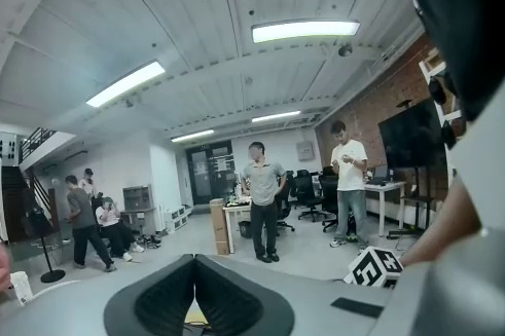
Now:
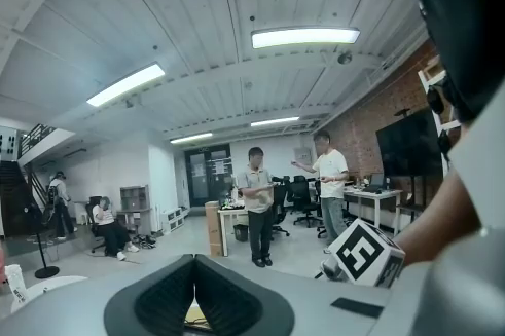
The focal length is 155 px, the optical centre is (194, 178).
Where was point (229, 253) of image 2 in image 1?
[236, 250]
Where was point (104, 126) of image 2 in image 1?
[104, 127]
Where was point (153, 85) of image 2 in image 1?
[153, 84]
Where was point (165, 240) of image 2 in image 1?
[170, 239]
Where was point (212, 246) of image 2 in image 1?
[218, 243]
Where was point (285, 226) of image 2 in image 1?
[290, 221]
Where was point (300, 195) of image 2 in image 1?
[304, 190]
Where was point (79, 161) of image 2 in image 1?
[81, 163]
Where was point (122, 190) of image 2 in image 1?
[125, 191]
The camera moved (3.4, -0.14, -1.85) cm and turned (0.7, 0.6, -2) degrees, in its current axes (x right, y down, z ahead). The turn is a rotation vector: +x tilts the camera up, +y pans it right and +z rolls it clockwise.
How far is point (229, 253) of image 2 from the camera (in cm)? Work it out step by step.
Match in image 1: (236, 250)
Lens distortion: small
Without the rotation = (236, 250) rotated by (-0.7, -0.6, 2) degrees = (232, 254)
Disparity in x = 232 - 229 = 3 px, too small to triangulate
Estimated depth ≈ 247.6 cm
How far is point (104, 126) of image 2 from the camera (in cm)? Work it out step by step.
Match in image 1: (104, 127)
Lens distortion: too large to triangulate
Estimated depth ≈ 340.6 cm
